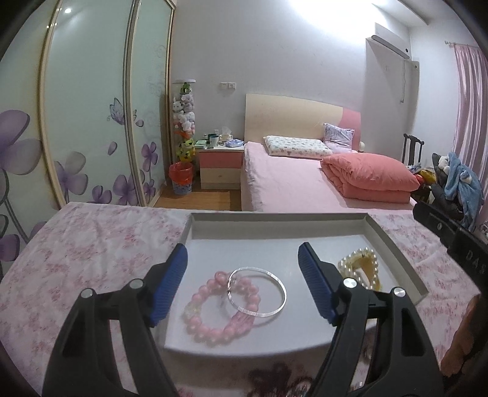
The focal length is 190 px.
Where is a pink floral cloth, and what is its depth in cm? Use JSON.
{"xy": [99, 247], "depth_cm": 23.7}
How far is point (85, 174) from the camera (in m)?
0.754
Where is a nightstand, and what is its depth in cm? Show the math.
Pixel: (221, 164)
Edge pixels: (220, 146), (220, 189)
Size in the image = 189 - 146 = 43 px
Actual size ~ 45.5 cm
Depth = focal length * actual size / size in the image = 190 * 45.5 / 43 = 201.0 cm
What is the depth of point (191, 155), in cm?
192.8
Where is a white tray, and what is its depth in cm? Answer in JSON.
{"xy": [226, 242], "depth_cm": 28.1}
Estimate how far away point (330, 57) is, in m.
1.595
